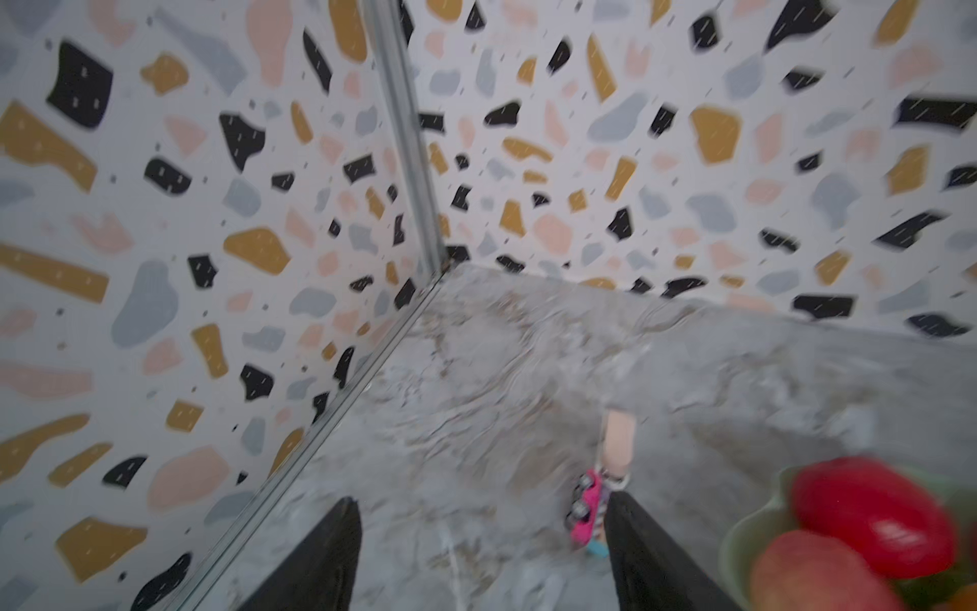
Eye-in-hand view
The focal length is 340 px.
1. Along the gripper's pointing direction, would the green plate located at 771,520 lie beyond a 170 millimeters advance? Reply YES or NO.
NO
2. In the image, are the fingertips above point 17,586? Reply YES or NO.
YES
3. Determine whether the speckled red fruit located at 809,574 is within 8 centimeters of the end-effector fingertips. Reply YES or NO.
NO
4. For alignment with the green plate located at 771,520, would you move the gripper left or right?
right
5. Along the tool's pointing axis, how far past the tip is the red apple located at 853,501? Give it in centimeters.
6.0 centimeters
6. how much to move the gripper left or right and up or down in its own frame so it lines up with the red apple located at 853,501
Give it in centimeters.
right by 20.0 centimeters and down by 7.7 centimeters
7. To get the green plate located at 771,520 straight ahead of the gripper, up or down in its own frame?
down
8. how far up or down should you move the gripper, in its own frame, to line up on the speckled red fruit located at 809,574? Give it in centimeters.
down by 9.2 centimeters
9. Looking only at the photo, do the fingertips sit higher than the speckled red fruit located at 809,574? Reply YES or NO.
YES
